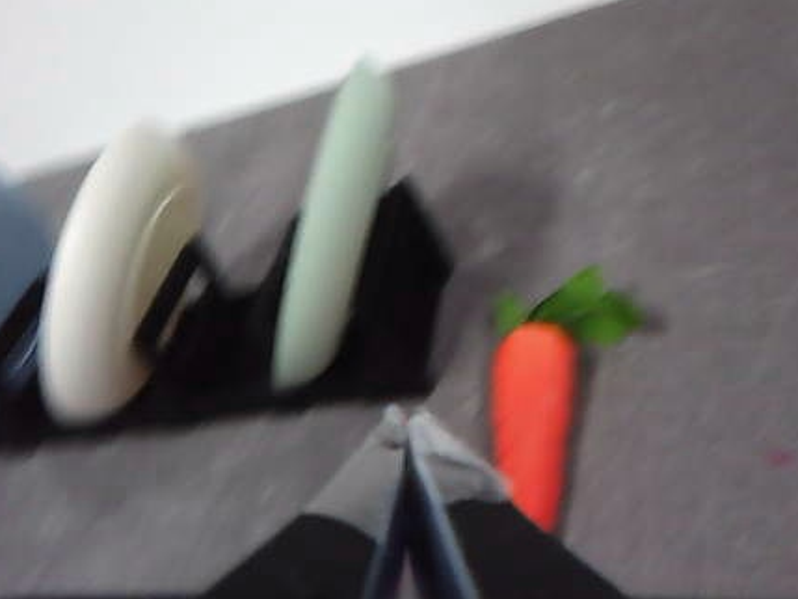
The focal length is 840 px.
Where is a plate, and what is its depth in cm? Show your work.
Location: (131, 220)
Opposite edges: (64, 422), (163, 132)
Size in the image = sqrt((163 - 64)**2 + (422 - 132)**2) = 306 px
Real size ~ 17.9 cm
Depth = focal length * real size / size in the image = 840 * 17.9 / 306 = 49.1 cm
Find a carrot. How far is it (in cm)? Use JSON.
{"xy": [536, 356], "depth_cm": 41.9}
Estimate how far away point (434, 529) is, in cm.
9.8
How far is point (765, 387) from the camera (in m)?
0.393
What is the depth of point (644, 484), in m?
0.382
